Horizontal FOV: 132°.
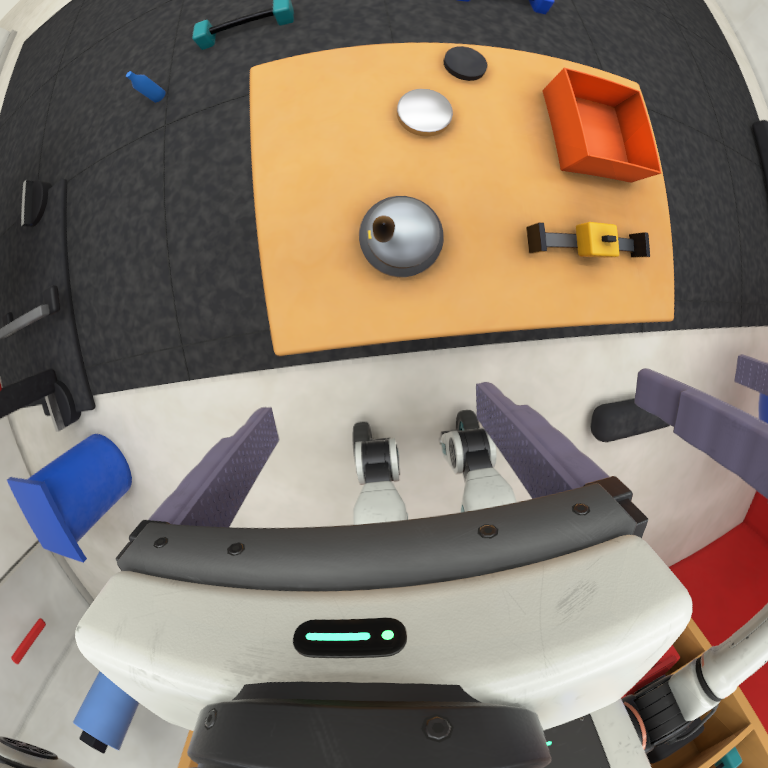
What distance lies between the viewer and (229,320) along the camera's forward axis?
1173mm

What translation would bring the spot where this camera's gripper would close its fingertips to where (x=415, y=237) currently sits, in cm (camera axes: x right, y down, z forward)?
(3.9, -17.5, 12.5)

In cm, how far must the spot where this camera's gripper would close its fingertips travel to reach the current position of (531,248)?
31.7

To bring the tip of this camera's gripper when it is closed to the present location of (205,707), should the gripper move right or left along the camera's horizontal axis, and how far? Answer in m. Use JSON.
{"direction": "left", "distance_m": 0.022}

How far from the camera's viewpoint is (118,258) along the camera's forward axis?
107.3 cm

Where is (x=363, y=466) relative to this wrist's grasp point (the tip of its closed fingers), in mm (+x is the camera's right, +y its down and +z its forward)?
(-46, 192, 625)

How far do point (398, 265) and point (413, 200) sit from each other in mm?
76

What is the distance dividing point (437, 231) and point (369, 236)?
7.4cm

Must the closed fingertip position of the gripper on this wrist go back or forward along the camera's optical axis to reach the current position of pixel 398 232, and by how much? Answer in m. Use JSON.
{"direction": "forward", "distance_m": 0.124}

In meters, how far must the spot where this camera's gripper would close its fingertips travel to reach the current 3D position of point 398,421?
1.114

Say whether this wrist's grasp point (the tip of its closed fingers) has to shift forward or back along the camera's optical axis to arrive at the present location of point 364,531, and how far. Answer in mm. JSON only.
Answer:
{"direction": "back", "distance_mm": 135}

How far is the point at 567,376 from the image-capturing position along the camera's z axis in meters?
1.268

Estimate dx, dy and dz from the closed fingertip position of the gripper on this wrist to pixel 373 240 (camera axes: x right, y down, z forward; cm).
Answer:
(-0.5, -17.2, 12.8)

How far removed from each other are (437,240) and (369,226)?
0.247ft

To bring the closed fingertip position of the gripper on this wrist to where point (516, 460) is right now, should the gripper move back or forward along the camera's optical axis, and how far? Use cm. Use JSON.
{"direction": "back", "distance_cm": 6.8}

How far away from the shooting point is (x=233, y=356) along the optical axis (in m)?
1.214

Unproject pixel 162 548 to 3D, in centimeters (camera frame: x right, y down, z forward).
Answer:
(-5.7, 4.2, 6.6)

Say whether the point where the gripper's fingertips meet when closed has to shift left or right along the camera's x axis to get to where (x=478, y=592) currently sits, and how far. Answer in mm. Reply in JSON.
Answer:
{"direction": "right", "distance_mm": 23}

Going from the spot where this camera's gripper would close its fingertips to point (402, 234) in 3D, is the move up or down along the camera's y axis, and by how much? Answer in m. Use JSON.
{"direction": "up", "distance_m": 0.177}

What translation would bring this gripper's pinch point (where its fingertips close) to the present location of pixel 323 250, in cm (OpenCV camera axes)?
(-6.8, -18.1, 17.4)
